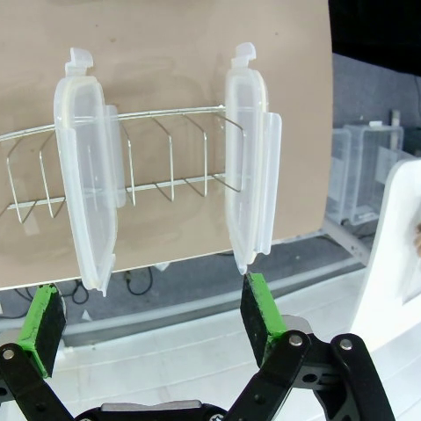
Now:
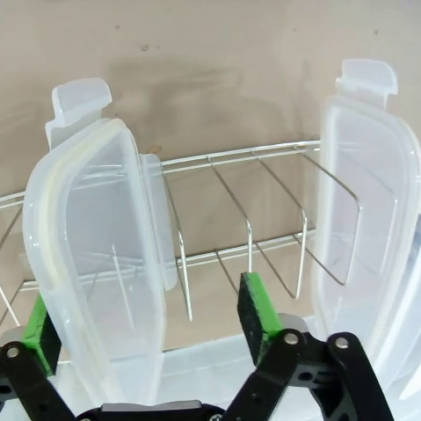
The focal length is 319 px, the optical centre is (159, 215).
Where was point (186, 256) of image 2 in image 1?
[134, 184]
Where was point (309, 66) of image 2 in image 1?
[222, 56]
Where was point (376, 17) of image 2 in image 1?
[277, 23]
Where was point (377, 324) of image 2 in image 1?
[253, 193]
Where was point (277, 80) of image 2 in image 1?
[198, 65]
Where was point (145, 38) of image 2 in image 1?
[113, 34]
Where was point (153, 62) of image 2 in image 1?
[117, 50]
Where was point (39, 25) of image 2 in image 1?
[46, 19]
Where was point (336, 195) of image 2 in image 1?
[236, 137]
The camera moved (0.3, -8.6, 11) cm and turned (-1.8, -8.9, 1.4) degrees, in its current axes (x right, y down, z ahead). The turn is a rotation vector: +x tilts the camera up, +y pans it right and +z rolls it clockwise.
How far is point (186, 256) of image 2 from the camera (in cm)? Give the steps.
In image 1: (134, 184)
Lens distortion: small
With the camera's turn undone = (134, 184) rotated by (1.8, 8.9, -1.4) degrees = (183, 174)
Shift in y = 174 − 256 = -82 px
Pixels from centre = 174 − 215 = -41 px
Depth = (focal length × move down − pixels from centre × move ahead) ÷ shift = (319 × (-8.6) − (-41) × 11) ÷ (-82) = (-2743.4 − (-451)) ÷ (-82) = -2292.4 ÷ (-82) = 28.0 cm
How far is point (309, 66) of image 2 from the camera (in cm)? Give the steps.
In image 1: (222, 56)
Lens distortion: too large to triangulate
Depth ≈ 21.9 cm
